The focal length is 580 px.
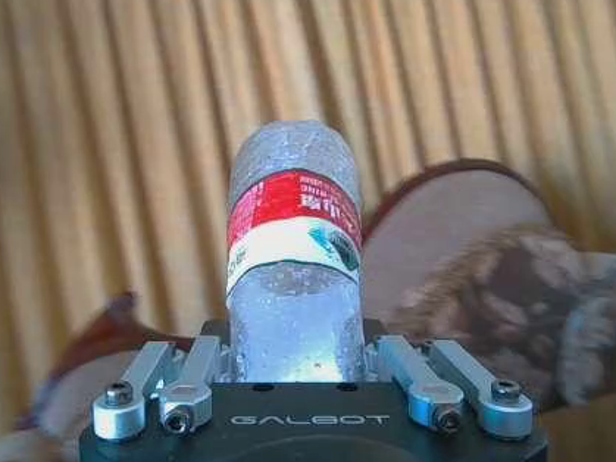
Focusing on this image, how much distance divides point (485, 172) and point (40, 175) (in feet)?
5.09

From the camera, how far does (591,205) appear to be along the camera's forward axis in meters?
2.62

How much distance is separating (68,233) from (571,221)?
2.07 meters

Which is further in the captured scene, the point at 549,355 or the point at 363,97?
the point at 363,97

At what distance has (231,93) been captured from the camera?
220.8cm

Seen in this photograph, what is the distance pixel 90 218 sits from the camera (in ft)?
6.86

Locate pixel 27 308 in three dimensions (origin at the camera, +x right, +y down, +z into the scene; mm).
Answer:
(-1026, 283, 2052)

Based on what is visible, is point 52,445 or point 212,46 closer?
point 52,445

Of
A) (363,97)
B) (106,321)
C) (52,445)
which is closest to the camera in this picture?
(52,445)

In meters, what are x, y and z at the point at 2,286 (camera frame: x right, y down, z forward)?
(-1.112, 0.202, 2.030)

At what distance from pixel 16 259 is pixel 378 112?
4.988ft

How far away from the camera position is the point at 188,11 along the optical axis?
85.52 inches

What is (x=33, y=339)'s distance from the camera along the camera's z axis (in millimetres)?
2060

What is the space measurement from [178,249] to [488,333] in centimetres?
115.7

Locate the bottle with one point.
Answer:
(293, 252)

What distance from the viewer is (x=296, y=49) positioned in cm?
224.1

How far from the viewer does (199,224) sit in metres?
2.19

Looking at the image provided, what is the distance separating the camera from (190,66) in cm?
217.4
